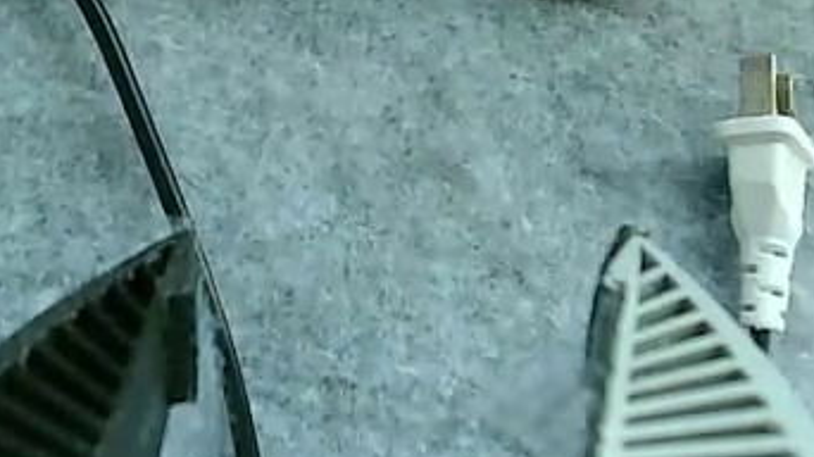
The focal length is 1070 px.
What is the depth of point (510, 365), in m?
0.193
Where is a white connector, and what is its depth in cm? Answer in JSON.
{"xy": [772, 155], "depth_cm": 20.2}
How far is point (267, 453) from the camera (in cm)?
17.6
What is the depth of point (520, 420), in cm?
18.9
